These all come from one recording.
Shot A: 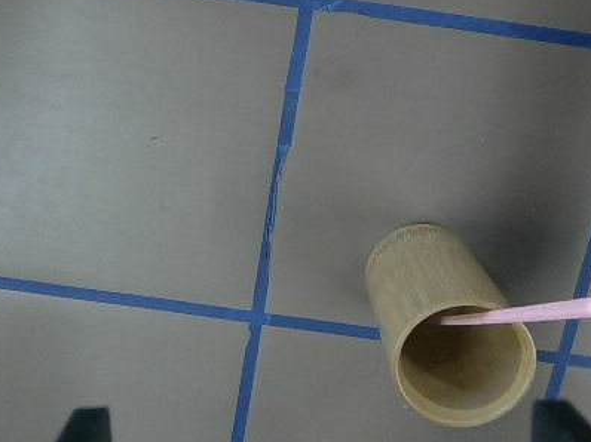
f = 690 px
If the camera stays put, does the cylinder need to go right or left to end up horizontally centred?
left
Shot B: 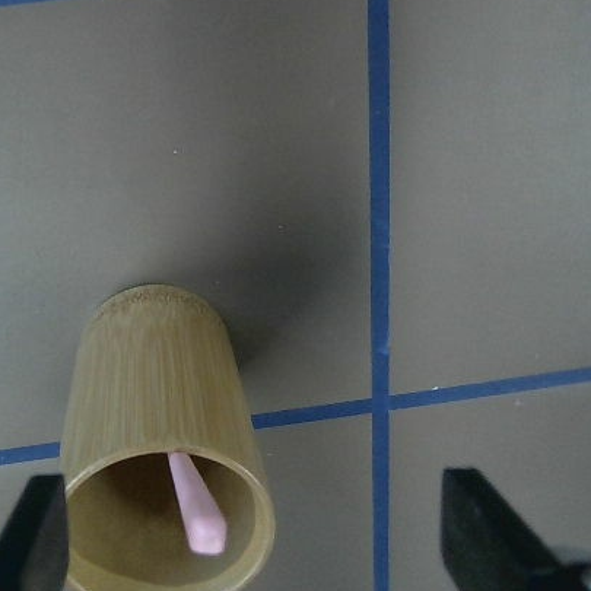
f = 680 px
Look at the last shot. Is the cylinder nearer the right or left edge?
left
